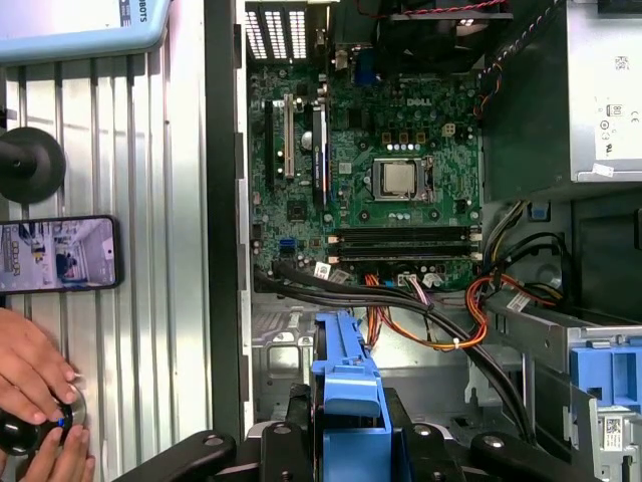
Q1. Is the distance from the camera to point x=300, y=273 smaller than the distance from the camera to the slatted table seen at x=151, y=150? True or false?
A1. True

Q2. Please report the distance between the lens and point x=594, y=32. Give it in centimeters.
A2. 28.4 cm or so.

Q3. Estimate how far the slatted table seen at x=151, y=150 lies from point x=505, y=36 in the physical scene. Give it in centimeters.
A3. Just about 37.6 cm.

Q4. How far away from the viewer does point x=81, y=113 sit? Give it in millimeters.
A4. The camera is 433 mm from point x=81, y=113.

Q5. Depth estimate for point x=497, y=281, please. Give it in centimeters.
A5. It's about 38.2 cm away.

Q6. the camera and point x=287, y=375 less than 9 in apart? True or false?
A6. False

